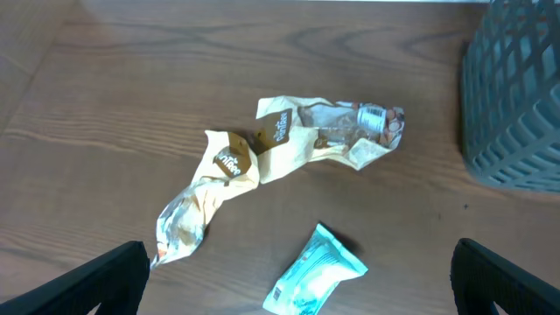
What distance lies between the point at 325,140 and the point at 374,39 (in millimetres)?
222

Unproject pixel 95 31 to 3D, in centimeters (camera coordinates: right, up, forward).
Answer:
(-39.5, 26.9, 59.7)

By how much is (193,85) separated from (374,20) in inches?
13.66

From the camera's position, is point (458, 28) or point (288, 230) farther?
point (458, 28)

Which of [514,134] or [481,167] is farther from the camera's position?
[481,167]

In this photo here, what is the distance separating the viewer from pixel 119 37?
581 millimetres

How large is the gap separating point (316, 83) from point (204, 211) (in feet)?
0.90

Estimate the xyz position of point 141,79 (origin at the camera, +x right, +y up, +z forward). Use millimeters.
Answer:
(-266, 149, 534)

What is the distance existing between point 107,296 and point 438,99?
0.48 metres

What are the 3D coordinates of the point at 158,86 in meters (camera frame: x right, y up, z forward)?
(-0.227, 0.132, 0.521)

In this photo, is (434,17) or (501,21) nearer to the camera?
(501,21)

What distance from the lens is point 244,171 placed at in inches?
15.33

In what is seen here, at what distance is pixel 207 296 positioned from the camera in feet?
1.25

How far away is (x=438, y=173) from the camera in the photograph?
0.40 metres

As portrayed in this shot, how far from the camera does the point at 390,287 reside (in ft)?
1.17

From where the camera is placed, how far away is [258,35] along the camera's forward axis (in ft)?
1.75

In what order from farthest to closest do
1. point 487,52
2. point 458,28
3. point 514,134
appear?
point 458,28 > point 487,52 > point 514,134

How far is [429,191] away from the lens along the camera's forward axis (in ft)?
1.29

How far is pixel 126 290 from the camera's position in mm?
87

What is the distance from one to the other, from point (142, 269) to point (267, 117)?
0.36m

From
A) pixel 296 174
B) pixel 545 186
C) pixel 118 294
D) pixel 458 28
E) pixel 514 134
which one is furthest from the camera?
pixel 458 28

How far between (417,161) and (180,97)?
40.5 cm

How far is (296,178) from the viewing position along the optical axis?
42.4cm
